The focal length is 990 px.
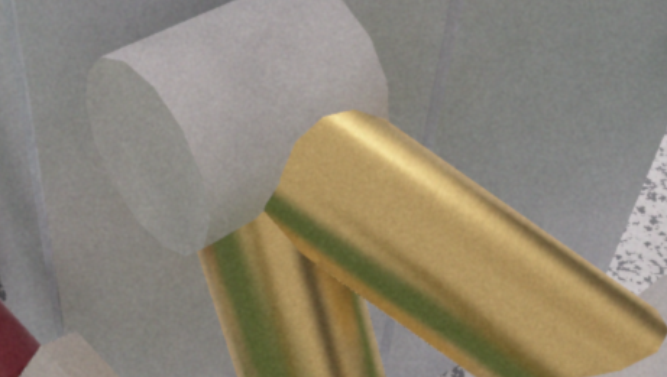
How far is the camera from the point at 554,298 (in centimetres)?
37.2

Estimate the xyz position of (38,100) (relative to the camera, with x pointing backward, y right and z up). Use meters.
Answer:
(-0.414, -0.126, 0.038)

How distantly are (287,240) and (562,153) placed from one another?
0.332m

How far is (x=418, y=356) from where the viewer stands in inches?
28.82

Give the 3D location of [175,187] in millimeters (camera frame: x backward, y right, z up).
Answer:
(-355, -57, 0)

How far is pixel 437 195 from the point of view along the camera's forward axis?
370 millimetres

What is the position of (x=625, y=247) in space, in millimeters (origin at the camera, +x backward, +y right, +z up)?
(-898, 254, -51)

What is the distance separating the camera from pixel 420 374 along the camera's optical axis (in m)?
0.755

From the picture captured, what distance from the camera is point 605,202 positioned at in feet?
2.481

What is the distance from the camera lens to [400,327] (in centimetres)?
68.4

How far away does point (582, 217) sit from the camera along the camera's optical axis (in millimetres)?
748

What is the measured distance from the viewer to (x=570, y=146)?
665 mm

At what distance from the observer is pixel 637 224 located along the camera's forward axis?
921 millimetres
